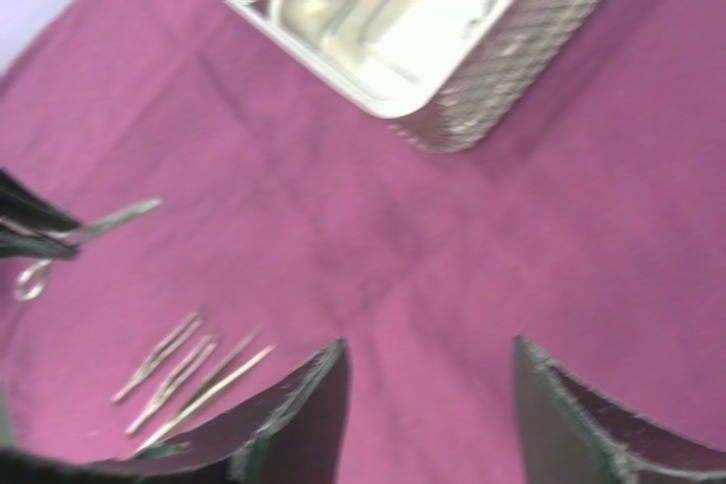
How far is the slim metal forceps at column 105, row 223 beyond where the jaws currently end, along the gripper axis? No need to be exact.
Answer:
18 cm
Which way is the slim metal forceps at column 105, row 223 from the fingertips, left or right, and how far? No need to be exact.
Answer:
left 22 cm
